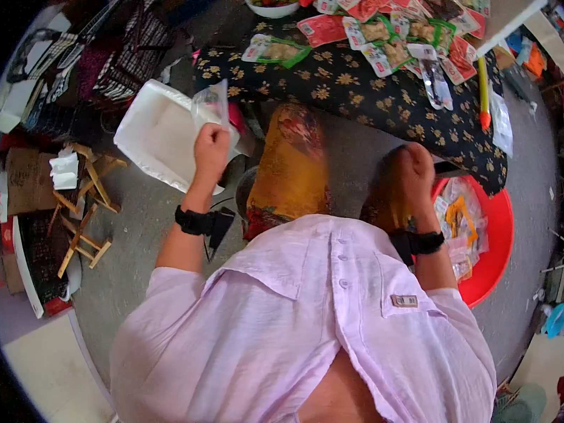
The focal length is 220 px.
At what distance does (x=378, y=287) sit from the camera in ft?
0.665

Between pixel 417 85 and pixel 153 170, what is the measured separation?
26.16 inches

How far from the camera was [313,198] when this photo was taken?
0.420 metres

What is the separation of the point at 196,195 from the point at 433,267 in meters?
0.413

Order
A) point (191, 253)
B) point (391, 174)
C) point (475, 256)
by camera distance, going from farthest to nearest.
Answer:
point (475, 256) → point (391, 174) → point (191, 253)

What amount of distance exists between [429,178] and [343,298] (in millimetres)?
252

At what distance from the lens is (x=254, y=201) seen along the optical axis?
42.8 cm

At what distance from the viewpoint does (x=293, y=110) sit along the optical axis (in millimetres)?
383

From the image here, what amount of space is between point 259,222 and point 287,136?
0.173 metres

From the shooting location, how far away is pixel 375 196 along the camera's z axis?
1.476ft

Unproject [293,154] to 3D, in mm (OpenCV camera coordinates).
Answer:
(21, -106, 393)

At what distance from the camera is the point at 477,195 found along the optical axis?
73.6 centimetres

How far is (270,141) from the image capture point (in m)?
0.403

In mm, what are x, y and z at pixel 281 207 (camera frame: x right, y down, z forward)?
(-1, -8, 407)

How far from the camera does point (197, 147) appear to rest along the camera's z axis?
0.313 m

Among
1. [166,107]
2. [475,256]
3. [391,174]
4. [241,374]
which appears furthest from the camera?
[475,256]

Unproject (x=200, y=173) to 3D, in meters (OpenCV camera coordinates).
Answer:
(-0.126, -0.057, 0.314)

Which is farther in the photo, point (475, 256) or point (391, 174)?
point (475, 256)

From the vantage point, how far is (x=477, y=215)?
2.429 feet

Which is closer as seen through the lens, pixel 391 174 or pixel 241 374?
pixel 241 374

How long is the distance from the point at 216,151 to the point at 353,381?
337 mm

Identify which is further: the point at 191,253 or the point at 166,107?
the point at 166,107

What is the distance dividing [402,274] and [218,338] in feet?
0.694
